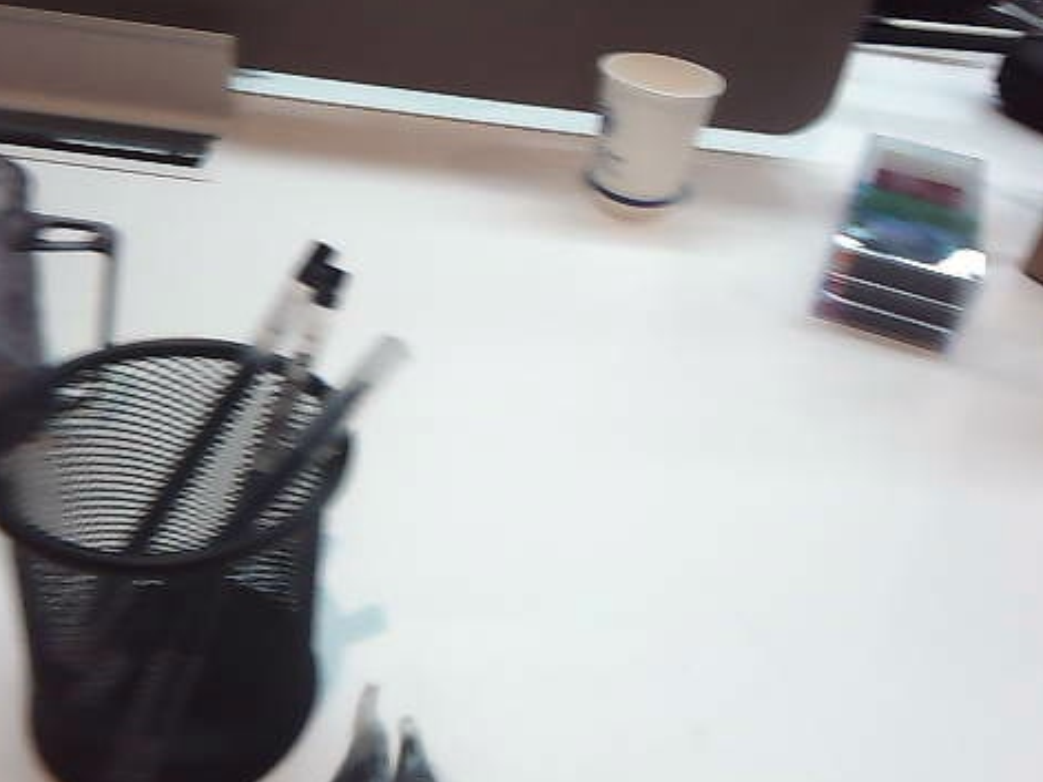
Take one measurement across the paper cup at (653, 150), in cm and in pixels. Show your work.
Real span ≈ 9.7 cm
Opposite edges: (648, 210), (663, 56)
Apparent span = √((663 − 648)² + (210 − 56)²) = 155 px
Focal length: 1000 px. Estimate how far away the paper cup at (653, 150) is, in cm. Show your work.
Depth = focal length × real span ÷ apparent span = 1000 × 9.7 ÷ 155 = 62.6 cm
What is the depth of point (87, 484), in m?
0.29
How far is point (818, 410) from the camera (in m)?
0.48
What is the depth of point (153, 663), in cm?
24.2
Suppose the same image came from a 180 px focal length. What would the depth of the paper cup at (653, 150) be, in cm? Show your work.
Depth = focal length × real span ÷ apparent span = 180 × 9.7 ÷ 155 = 11.3 cm
